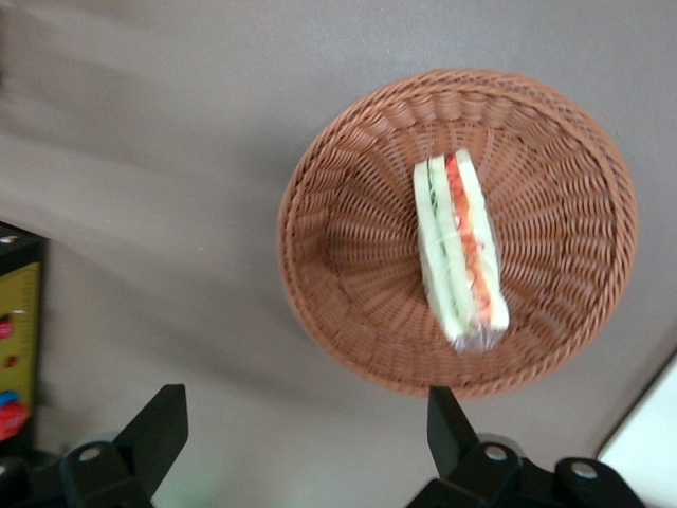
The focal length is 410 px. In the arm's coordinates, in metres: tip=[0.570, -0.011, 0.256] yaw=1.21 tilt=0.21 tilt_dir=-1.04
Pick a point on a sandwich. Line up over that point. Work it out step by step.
Sandwich: pixel (460, 249)
Spot straight below the gripper: (360, 232)
Gap right in the image ≈ 0.081 m
Gap up in the image ≈ 0.010 m (measured in the arm's xy plane; from this camera angle, the point appears below the landing spot)
Image right, in the arm's axes = (cos(yaw), sin(yaw)) = (cos(1.21), sin(1.21)) = (0.353, 0.936)
Image up, in the arm's axes = (-sin(yaw), cos(yaw)) = (-0.936, 0.353)
Move = gap right × image right + gap up × image up = 0.081 × (0.353, 0.936) + 0.010 × (-0.936, 0.353) = (0.019, 0.079) m
New position = tip + move = (0.570, -0.011) + (0.019, 0.079) = (0.589, 0.068) m
Length of the move = √(0.019² + 0.079²) = 0.081 m
Lined up before the move (within 0.02 m)? 0.081 ≥ 0.02, so no
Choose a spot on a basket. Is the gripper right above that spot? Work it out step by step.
Basket: pixel (349, 265)
Spot straight below the gripper: (360, 232)
Gap right in the image ≈ -0.011 m
Gap up in the image ≈ -0.034 m
Image right, in the arm's axes = (cos(yaw), sin(yaw)) = (cos(1.21), sin(1.21)) = (0.353, 0.936)
Image up, in the arm's axes = (-sin(yaw), cos(yaw)) = (-0.936, 0.353)
Move = gap right × image right + gap up × image up = -0.011 × (0.353, 0.936) + (-0.034) × (-0.936, 0.353) = (0.028, -0.022) m
New position = tip + move = (0.570, -0.011) + (0.028, -0.022) = (0.598, -0.033) m
Length of the move = √(0.028² + (-0.022)²) = 0.036 m
Lined up (within 0.02 m)? 0.036 ≥ 0.02, so no
